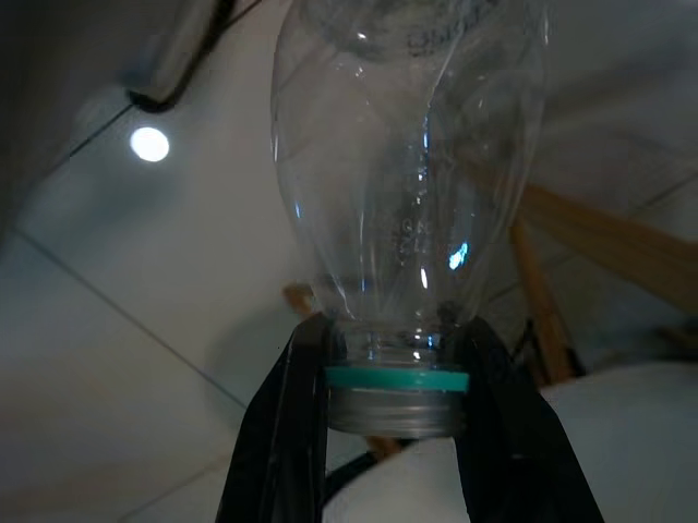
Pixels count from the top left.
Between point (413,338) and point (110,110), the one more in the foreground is point (413,338).
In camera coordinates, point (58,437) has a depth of 85.2 cm.
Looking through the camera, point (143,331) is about 74.5 cm away.
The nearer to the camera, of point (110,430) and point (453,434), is point (453,434).
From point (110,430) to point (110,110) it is 62.0 cm.
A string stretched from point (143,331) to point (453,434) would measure 76.3 cm.
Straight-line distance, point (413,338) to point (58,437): 101.0 cm.
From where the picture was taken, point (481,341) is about 8.9 cm away.
